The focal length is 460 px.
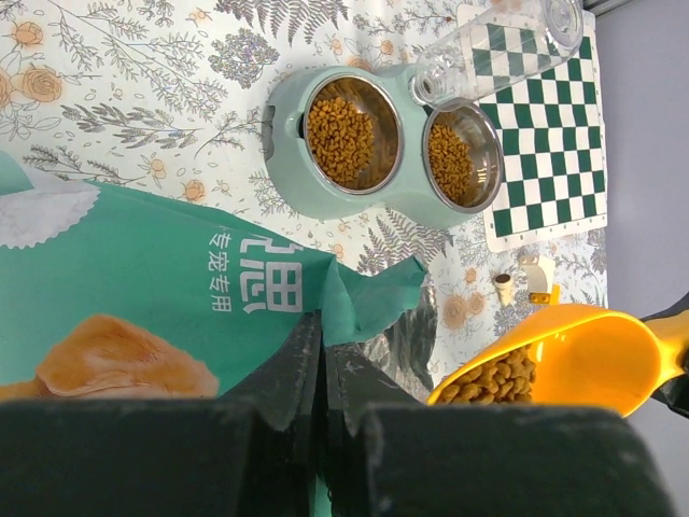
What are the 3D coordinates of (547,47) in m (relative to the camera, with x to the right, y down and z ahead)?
(0.164, -0.170, 0.379)

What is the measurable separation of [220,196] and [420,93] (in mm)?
232

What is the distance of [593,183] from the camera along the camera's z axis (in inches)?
31.00

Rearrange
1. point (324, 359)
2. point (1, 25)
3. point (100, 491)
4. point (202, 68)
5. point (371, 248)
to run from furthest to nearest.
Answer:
point (371, 248) → point (202, 68) → point (1, 25) → point (324, 359) → point (100, 491)

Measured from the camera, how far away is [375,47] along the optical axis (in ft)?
1.784

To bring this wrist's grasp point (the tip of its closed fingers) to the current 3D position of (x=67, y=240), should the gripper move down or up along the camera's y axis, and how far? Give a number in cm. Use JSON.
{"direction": "up", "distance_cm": 2.7}

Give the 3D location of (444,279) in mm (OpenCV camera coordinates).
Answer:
(127, 27, 597)

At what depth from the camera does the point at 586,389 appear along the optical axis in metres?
0.221

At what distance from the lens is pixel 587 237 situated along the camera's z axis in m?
0.776

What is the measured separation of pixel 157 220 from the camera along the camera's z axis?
0.167m

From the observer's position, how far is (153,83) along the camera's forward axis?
40.7cm

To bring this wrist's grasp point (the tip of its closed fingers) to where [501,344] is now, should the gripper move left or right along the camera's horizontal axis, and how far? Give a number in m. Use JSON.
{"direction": "right", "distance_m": 0.068}

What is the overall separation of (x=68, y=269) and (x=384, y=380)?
5.61 inches

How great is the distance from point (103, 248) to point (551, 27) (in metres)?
0.370

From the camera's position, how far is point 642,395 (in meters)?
0.212

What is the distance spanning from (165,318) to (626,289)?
0.863m

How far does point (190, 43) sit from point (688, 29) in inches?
29.50

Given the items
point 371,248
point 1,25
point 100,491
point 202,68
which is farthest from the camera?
point 371,248

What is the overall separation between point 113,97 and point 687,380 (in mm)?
462

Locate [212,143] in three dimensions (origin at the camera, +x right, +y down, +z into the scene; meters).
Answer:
(-0.125, -0.109, 0.436)

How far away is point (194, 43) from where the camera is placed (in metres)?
0.428

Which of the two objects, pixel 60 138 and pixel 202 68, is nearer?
pixel 60 138

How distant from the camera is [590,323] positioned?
209 millimetres

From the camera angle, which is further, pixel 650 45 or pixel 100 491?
pixel 650 45

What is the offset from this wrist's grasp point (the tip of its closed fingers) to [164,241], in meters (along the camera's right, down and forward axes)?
(-0.058, -0.026, 0.016)

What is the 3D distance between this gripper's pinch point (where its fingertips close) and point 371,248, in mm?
390

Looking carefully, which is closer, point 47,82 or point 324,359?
point 324,359
